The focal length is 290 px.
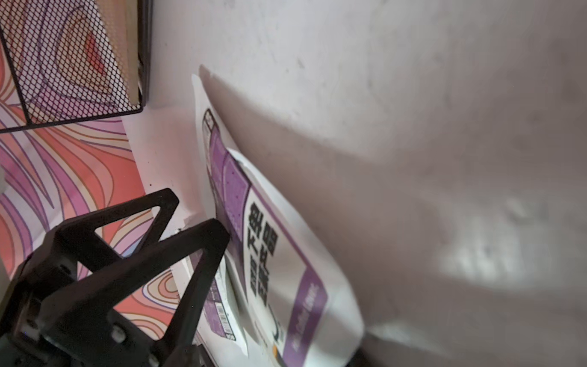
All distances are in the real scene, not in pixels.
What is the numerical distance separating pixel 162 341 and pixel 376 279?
11.7 cm

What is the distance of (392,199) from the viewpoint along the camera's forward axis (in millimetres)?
67

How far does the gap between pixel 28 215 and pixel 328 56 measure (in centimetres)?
71.7

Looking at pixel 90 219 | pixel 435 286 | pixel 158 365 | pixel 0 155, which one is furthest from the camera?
pixel 0 155

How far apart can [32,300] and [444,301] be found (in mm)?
193

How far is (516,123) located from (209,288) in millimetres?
146

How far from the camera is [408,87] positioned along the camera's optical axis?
56 mm

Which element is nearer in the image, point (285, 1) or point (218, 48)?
point (285, 1)

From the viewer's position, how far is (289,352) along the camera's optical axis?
11.2 cm

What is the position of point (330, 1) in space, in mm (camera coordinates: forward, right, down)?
(64, 8, -36)

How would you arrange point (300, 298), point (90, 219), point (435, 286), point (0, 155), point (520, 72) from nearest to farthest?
point (520, 72) → point (435, 286) → point (300, 298) → point (90, 219) → point (0, 155)

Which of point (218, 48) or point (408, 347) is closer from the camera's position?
point (408, 347)

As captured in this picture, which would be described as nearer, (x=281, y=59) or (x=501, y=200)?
(x=501, y=200)

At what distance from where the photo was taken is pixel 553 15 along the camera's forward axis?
0.040 meters

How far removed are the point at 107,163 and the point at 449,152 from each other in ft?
2.318

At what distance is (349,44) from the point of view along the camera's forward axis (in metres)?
0.063

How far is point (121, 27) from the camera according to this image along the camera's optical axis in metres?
0.207

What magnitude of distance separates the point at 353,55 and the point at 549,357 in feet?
0.204

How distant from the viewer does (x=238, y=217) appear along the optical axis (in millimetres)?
123

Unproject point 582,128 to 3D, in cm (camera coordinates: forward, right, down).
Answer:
(4.0, 3.7, -0.6)

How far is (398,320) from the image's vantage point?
0.076 m

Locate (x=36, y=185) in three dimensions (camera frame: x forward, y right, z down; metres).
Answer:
(0.543, -0.516, 0.004)

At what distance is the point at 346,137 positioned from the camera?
7.1 centimetres
